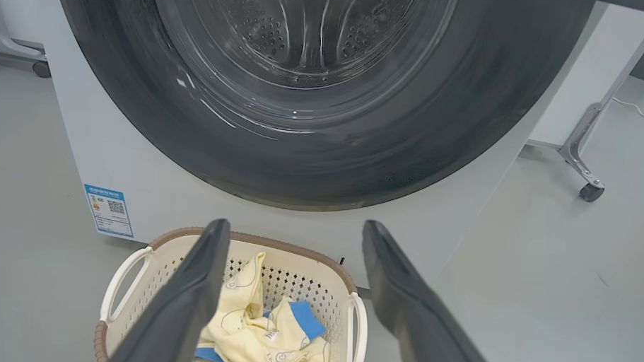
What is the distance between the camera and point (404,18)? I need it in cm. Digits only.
36.6
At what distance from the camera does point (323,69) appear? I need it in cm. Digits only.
42.4
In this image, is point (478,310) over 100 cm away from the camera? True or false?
False.
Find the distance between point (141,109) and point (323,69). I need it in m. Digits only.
0.222
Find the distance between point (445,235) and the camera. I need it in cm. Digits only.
52.0
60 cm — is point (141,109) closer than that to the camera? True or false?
True.
